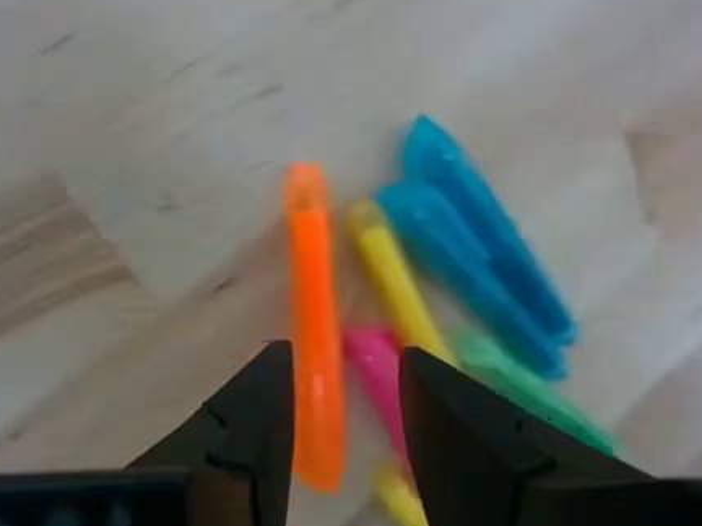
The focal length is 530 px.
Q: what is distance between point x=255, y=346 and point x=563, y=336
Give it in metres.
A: 0.097m.
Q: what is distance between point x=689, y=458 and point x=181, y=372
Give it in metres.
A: 0.203m.
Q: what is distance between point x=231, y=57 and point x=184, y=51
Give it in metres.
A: 0.011m.
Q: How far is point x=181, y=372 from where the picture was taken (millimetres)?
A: 129mm.
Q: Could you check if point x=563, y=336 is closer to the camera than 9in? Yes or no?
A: Yes.
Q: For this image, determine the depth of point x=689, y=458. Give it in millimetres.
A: 217mm.
